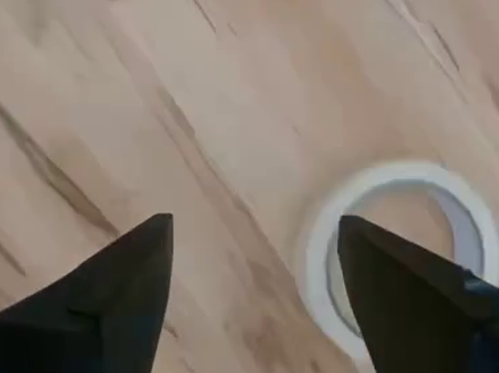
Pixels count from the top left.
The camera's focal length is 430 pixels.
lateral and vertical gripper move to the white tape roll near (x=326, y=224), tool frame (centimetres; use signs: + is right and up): [3.9, -4.4]
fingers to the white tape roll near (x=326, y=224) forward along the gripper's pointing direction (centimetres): 7.8
